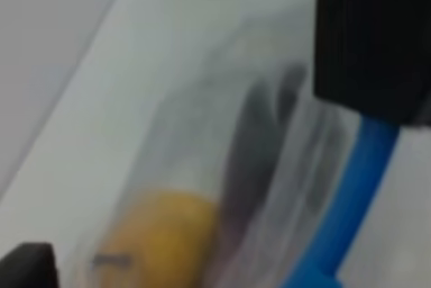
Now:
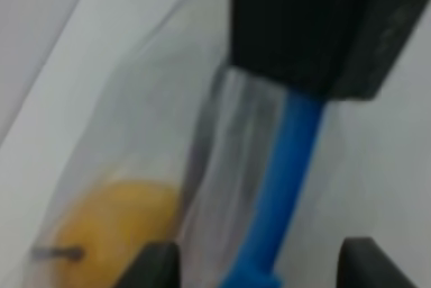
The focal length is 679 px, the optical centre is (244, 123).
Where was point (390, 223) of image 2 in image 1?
[412, 239]
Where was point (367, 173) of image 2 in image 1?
[389, 191]
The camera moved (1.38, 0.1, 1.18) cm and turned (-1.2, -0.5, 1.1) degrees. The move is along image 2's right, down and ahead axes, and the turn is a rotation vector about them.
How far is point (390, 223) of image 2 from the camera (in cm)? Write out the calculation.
Match in image 1: (412, 239)
Lens distortion: small
With the camera's turn undone = (412, 239) rotated by (1.2, 0.5, -1.1) degrees = (420, 221)
Parallax in x = 420 - 390 = 30 px
Pixels from centre = 420 - 244 = 176 px
Depth = (focal length * move right - pixels from centre * move ahead) / parallax = (679 * 1.38 - 176 * 1.18) / 30 = (937.02 - 207.68) / 30 = 729.34 / 30 = 24.3 cm
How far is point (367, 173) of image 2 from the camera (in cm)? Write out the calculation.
Match in image 1: (389, 191)
Lens distortion: small
With the camera's turn undone = (389, 191) rotated by (1.2, 0.5, -1.1) degrees = (396, 174)
Parallax in x = 396 - 367 = 29 px
Pixels from centre = 396 - 244 = 152 px
Depth = (focal length * move right - pixels from centre * move ahead) / parallax = (679 * 1.38 - 152 * 1.18) / 29 = (937.02 - 179.36) / 29 = 757.66 / 29 = 26.1 cm
